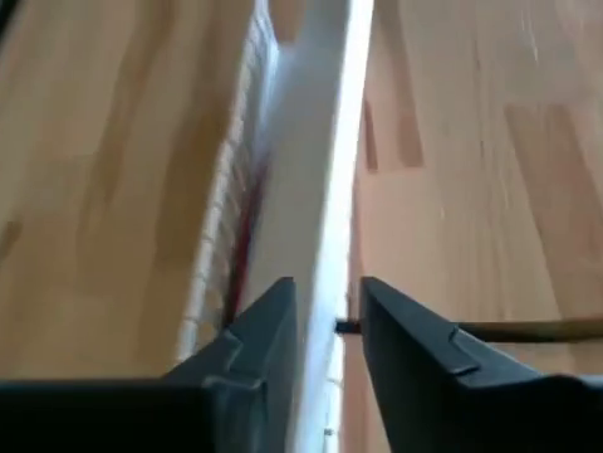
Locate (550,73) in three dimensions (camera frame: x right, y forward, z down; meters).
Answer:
(0.130, 0.214, -0.080)

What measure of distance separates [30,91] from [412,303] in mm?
280

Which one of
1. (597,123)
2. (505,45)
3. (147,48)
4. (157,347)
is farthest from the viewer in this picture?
(147,48)

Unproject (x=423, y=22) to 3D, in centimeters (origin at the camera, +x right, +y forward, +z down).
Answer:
(7.2, 24.2, -12.1)

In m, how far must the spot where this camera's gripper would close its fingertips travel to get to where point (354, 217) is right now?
0.086

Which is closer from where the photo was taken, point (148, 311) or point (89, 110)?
point (148, 311)

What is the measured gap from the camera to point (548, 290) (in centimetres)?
16.6

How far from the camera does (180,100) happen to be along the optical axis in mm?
237

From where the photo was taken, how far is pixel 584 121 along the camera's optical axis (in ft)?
0.653

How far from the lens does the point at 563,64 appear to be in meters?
0.216

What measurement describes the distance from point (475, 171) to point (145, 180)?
16.6cm

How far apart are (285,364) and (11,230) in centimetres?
20.3

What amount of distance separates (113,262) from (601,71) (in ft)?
0.866

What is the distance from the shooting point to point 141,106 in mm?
239

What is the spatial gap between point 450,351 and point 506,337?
111 mm

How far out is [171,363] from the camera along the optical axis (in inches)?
6.68

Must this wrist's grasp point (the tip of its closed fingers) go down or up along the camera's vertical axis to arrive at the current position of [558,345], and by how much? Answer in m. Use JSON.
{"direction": "down", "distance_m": 0.027}

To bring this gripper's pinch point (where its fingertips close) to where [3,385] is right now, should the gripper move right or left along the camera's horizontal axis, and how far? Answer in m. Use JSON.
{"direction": "left", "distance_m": 0.034}

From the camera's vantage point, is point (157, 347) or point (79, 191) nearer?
point (157, 347)

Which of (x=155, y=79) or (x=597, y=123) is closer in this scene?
(x=597, y=123)

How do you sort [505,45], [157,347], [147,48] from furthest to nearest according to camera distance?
[147,48]
[505,45]
[157,347]

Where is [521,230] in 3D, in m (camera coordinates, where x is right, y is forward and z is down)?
(0.096, 0.178, 0.002)

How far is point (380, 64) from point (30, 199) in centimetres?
20.7

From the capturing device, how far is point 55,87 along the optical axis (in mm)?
256

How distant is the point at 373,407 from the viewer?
154 mm

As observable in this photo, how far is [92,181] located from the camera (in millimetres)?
218

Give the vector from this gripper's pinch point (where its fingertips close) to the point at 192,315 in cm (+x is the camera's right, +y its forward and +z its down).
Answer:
(-5.6, 6.8, 2.0)
